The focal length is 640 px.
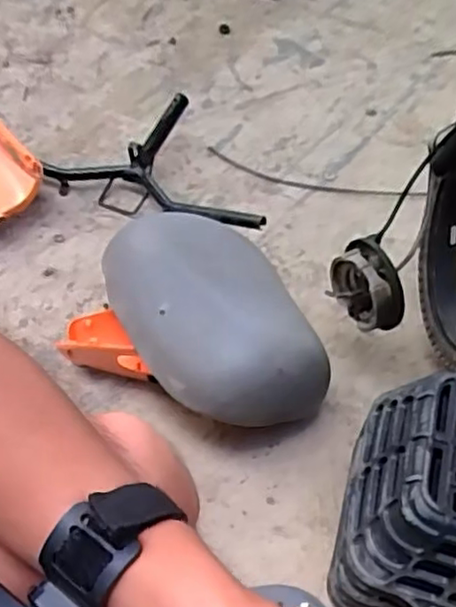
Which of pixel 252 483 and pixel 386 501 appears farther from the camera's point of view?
pixel 252 483

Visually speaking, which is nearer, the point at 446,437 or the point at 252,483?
the point at 446,437

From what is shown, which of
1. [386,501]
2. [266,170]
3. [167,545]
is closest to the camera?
[167,545]

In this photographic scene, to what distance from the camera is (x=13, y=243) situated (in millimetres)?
1078

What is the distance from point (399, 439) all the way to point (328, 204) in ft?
2.11

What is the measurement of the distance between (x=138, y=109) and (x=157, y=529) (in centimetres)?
119.0

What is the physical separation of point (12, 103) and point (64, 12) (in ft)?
0.90

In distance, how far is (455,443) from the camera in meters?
0.64

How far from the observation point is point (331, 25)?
1.62 m

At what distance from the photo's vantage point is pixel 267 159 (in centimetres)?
130.0

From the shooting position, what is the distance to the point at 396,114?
57.54 inches

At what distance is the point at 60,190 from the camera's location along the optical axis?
1.19m

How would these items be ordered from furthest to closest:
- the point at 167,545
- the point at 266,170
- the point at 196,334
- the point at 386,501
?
1. the point at 266,170
2. the point at 196,334
3. the point at 386,501
4. the point at 167,545

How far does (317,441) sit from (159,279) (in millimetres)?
311

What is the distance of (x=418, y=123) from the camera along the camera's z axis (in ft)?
4.75

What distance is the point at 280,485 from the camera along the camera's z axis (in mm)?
848

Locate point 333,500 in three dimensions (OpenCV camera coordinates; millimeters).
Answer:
(142, 266, 827)

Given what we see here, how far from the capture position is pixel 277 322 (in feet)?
2.72

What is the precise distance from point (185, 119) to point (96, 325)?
20.73 inches

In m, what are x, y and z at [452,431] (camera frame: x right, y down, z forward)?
(0.231, 0.136, 0.656)

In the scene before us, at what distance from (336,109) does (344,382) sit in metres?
0.68

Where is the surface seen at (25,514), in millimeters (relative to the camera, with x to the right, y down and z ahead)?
(-89, 92, 264)
